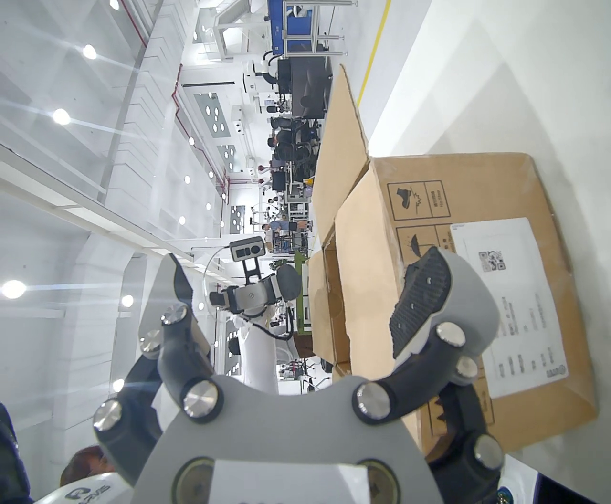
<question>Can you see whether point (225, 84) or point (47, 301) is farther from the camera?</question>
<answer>point (225, 84)</answer>
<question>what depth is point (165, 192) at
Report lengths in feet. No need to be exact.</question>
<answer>18 ft</answer>
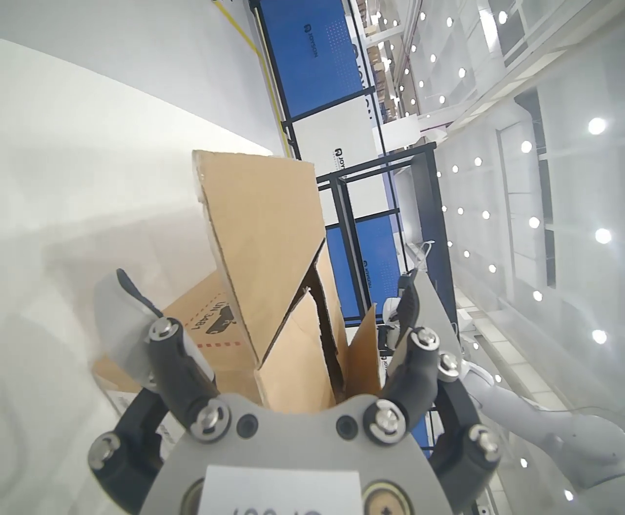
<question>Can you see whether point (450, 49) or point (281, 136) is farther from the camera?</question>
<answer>point (450, 49)</answer>
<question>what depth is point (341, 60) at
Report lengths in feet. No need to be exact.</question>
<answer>8 ft</answer>
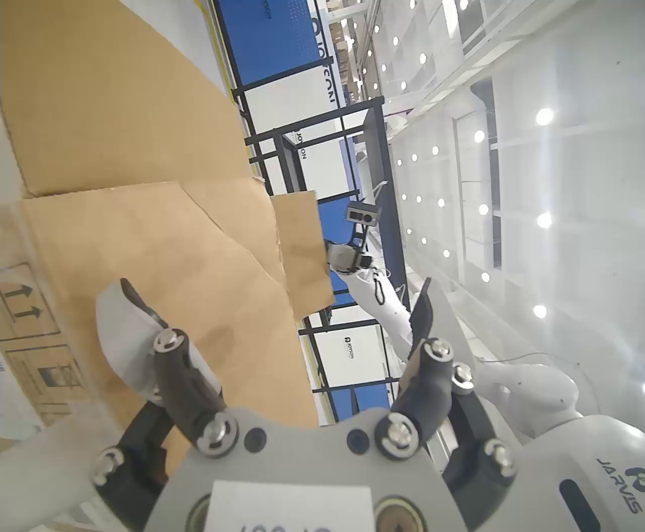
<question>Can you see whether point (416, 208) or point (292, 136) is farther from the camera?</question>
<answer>point (416, 208)</answer>
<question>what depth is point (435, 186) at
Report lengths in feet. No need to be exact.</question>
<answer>18 ft</answer>
